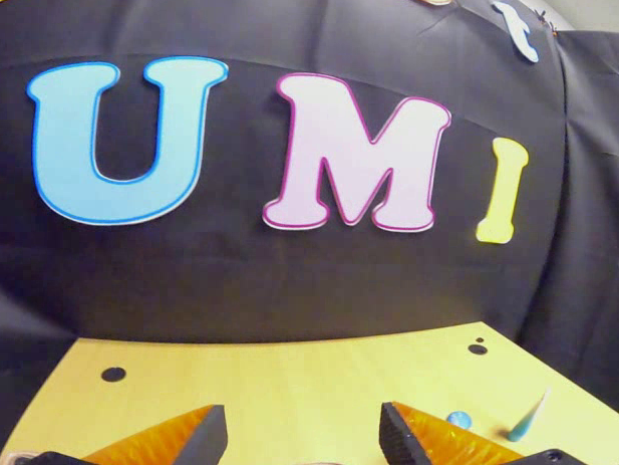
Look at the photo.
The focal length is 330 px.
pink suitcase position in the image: not visible
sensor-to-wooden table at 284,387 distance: 557 mm
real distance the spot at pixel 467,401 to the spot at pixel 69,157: 898 mm
